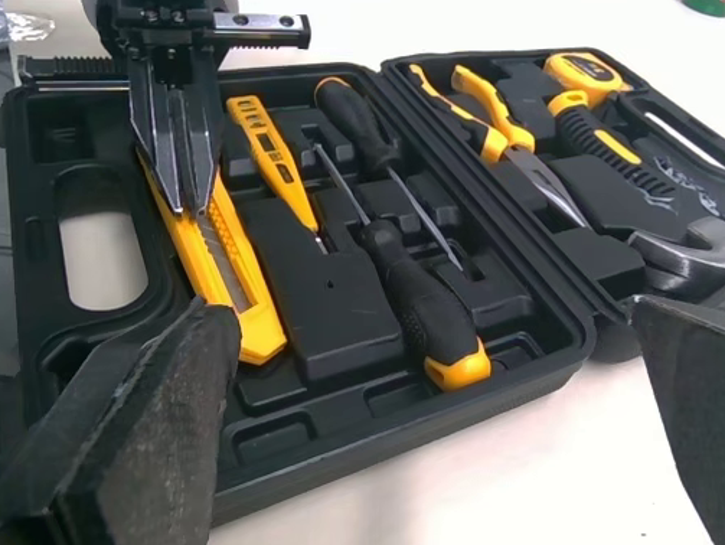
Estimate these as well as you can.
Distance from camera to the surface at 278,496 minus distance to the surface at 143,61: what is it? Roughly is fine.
-77 mm
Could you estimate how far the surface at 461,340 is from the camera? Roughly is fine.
199 mm
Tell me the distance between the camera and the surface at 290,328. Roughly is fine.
207 mm
